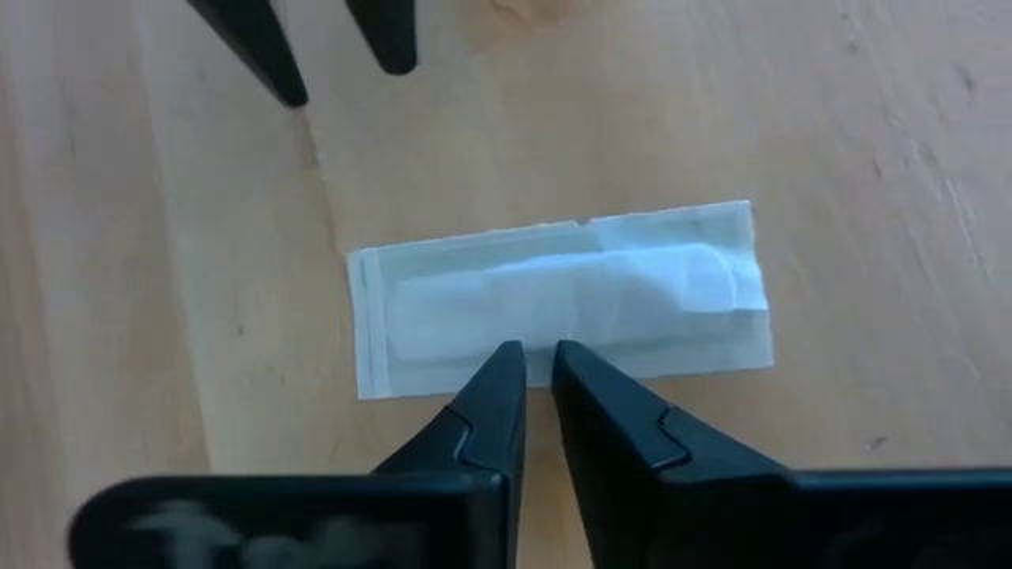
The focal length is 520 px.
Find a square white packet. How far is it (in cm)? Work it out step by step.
Position in the image: (638, 283)
Opposite edges: (354, 324), (760, 283)
Size in the image = √((760 − 354)² + (324 − 283)²) = 408 px
Physical size ≈ 8.2 cm
Distance = focal length × physical size / size in the image = 520 × 8.2 / 408 = 10.5 cm
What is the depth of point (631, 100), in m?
0.106
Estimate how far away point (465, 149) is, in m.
0.112
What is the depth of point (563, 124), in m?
0.108
